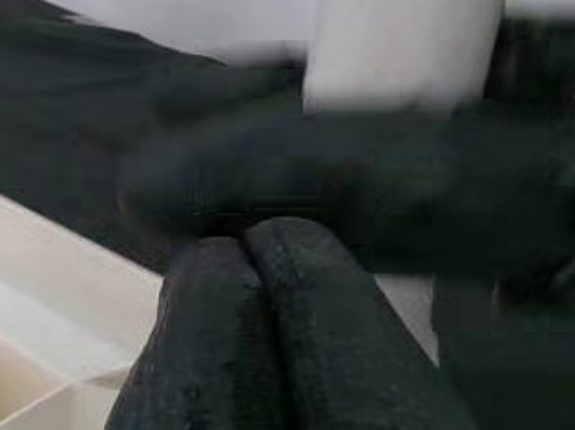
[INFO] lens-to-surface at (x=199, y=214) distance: 0.109m
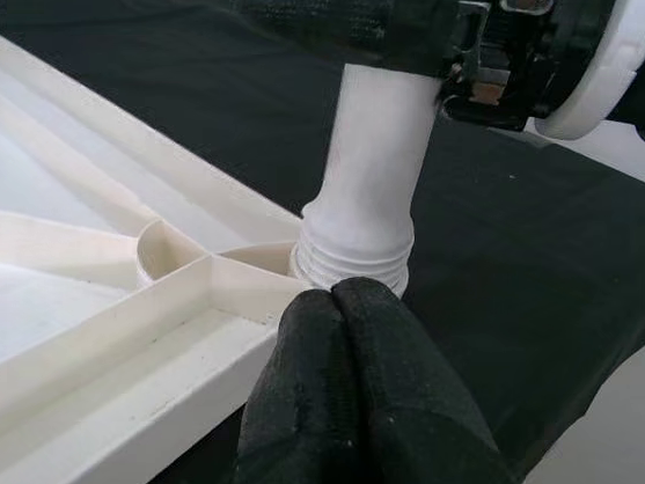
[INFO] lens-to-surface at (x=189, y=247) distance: 0.241m
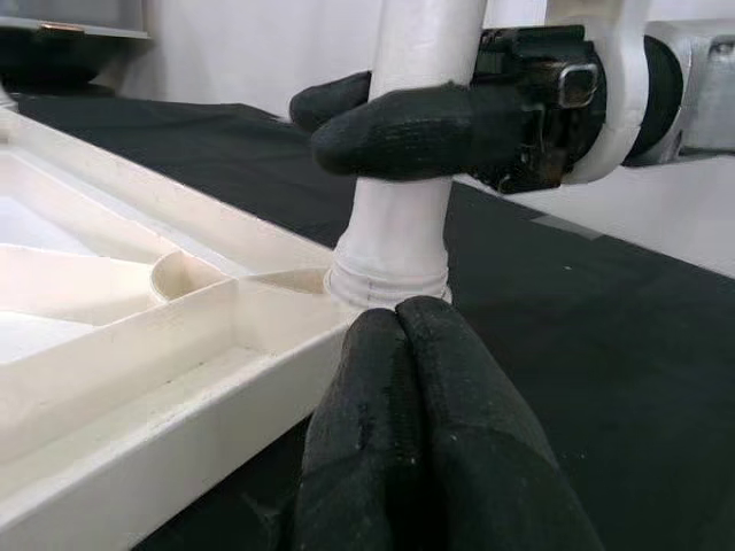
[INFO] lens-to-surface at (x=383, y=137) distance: 0.143m
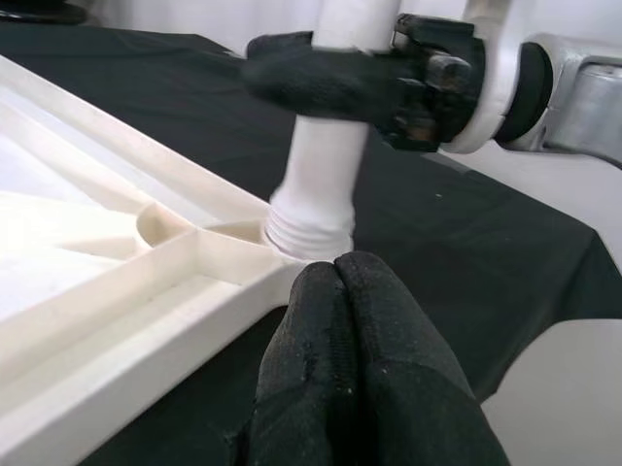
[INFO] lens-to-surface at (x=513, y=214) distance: 0.456m
